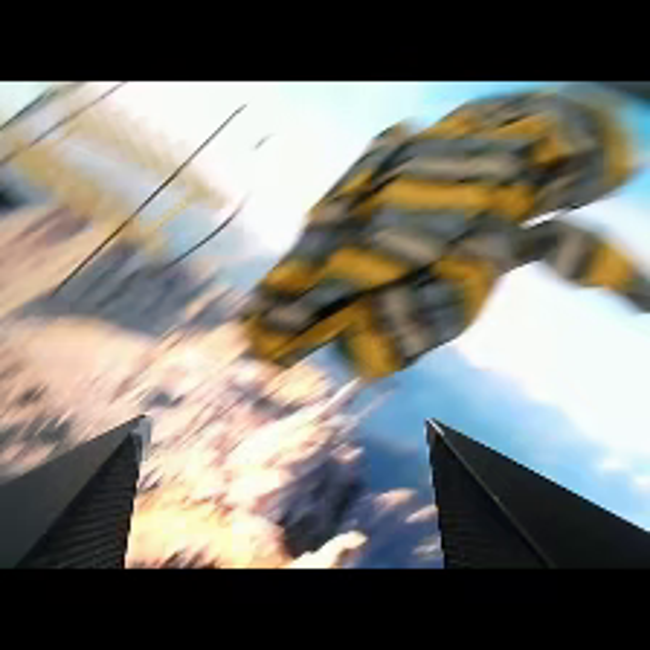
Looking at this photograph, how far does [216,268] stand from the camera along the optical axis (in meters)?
0.766

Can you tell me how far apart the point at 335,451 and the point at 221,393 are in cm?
13.2

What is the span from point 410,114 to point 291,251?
30.6 centimetres

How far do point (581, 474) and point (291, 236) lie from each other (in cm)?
41.0

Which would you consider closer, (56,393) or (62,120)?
(56,393)

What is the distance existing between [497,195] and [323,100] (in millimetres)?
364

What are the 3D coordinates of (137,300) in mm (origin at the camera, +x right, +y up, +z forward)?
(-164, 68, 756)

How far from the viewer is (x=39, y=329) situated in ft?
2.475

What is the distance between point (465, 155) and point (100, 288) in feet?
1.441

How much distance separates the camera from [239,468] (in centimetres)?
57.9

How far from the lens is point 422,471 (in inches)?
21.52

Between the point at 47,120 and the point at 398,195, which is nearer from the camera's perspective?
the point at 398,195

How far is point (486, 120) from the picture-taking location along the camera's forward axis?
2.574 ft

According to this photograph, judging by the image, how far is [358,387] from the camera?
61.5 centimetres

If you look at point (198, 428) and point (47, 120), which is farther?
point (47, 120)

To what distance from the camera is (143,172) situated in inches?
35.71

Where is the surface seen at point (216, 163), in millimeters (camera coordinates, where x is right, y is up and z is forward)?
(-88, 263, 890)

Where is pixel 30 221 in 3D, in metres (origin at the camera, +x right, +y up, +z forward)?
(-0.333, 0.183, 0.882)

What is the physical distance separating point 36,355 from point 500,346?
485mm

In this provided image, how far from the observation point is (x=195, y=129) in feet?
3.124

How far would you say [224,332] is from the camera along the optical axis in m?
0.697
